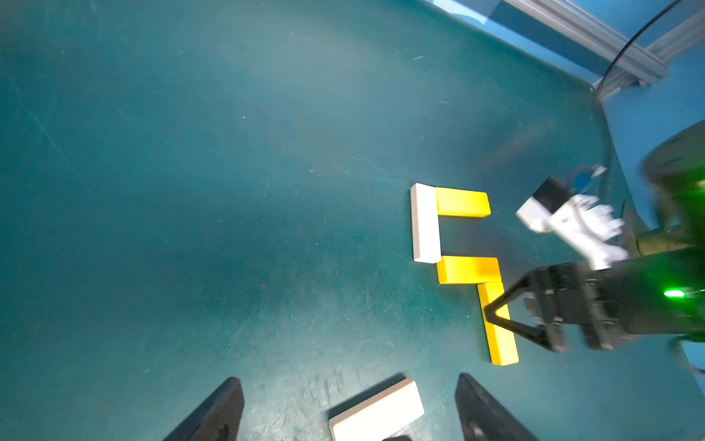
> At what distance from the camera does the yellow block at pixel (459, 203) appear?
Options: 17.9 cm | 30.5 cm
30.5 cm
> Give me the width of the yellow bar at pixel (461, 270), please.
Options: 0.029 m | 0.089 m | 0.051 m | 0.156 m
0.029 m
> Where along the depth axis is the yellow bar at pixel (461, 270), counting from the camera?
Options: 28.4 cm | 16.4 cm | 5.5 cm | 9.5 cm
28.4 cm
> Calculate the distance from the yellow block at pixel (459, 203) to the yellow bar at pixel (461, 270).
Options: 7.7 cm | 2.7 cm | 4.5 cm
7.7 cm
